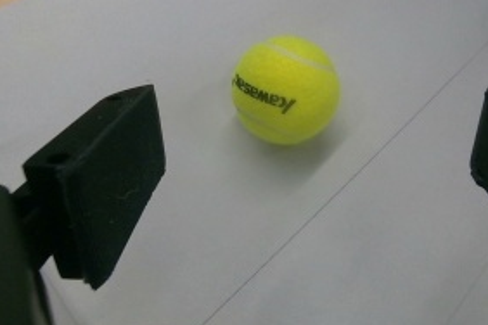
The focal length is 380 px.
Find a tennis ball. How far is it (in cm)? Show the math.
Position in the image: (284, 76)
Endpoints: (285, 37), (285, 144)
Size in the image = 144 - 37 = 107 px
Physical size: about 6.2 cm
Distance from the camera = focal length * physical size / size in the image = 380 * 6.2 / 107 = 22.0 cm
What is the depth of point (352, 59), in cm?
29.5
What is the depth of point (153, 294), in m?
0.200
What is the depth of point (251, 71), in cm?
20.9
